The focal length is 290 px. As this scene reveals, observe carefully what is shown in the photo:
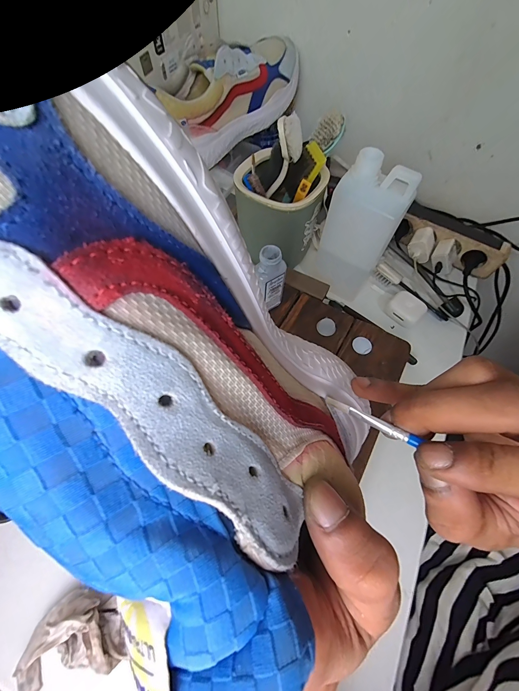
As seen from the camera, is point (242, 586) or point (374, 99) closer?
point (242, 586)

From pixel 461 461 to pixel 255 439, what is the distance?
0.270ft

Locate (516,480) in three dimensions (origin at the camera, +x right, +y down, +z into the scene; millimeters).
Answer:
(88, 46, 98)

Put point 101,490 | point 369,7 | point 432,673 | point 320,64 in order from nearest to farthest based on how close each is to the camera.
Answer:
1. point 101,490
2. point 432,673
3. point 369,7
4. point 320,64

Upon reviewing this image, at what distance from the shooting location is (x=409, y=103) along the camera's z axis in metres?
0.48

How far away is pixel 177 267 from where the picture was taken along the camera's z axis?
7.6 centimetres

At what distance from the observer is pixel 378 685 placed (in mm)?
296

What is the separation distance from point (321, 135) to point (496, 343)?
35.02 inches

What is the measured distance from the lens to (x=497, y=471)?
0.332ft

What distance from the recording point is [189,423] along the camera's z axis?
0.228ft

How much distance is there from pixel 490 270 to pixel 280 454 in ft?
1.91

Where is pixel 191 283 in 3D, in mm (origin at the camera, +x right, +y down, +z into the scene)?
(-19, -17, 79)

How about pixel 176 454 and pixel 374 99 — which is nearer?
pixel 176 454

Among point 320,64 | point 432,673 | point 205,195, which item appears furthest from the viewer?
point 320,64

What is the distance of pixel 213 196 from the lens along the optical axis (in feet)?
0.32

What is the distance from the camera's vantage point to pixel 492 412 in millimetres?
108

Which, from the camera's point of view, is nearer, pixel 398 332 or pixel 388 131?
pixel 398 332

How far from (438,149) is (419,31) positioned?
0.17 metres

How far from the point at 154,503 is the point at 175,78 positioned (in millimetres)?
563

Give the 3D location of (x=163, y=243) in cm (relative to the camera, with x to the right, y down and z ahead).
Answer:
(-2.6, -2.7, 7.6)

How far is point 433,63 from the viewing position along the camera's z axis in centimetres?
43.0

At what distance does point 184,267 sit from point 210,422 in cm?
4.2

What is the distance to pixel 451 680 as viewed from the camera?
298 mm
